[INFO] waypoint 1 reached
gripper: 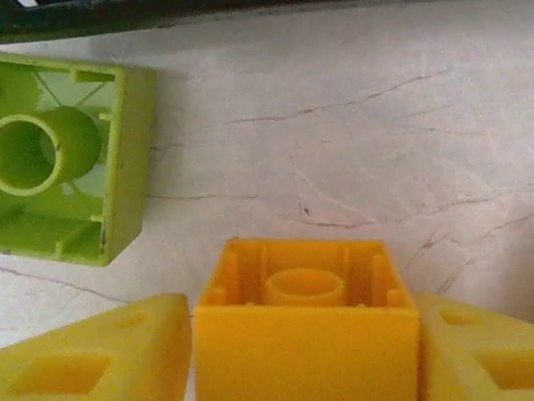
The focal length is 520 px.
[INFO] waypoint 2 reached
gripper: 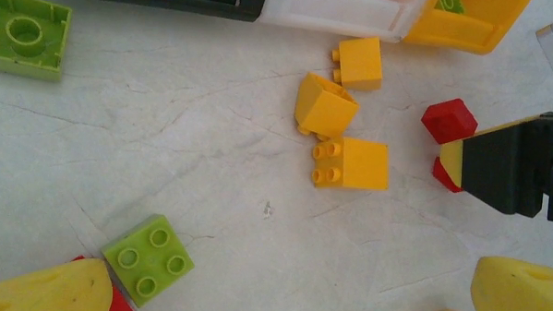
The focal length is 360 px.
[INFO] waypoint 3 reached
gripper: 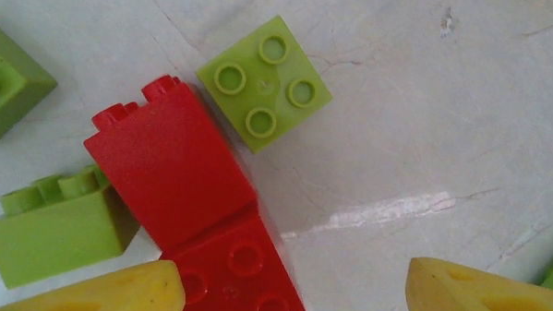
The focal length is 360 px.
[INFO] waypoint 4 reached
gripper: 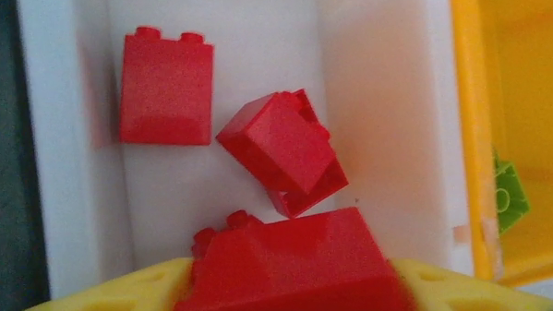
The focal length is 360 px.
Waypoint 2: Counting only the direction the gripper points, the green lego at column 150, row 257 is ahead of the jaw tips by 63 mm.
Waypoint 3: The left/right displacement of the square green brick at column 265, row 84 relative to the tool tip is 7 mm to the left.
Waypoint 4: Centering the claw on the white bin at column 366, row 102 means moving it 33 mm to the right and 20 mm up.
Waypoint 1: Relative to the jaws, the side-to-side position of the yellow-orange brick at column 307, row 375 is 2 mm to the right.
